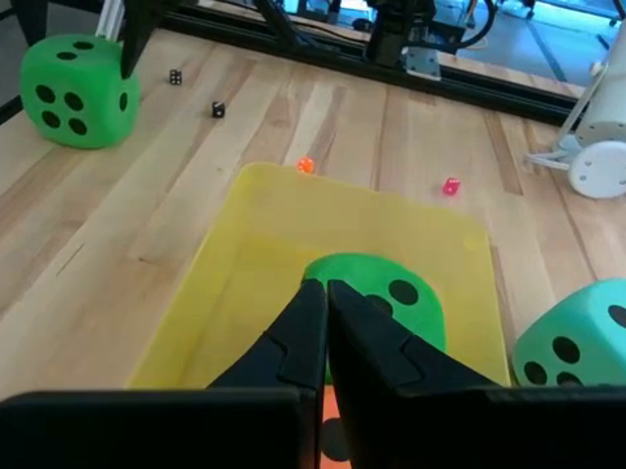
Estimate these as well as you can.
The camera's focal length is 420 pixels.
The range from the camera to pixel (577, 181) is 20 in.
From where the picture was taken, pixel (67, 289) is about 11 in away.
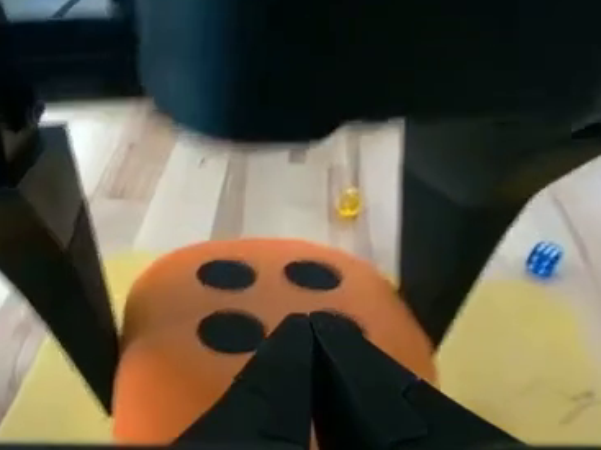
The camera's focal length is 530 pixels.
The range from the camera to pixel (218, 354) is 5 in.
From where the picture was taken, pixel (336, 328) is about 4 in away.
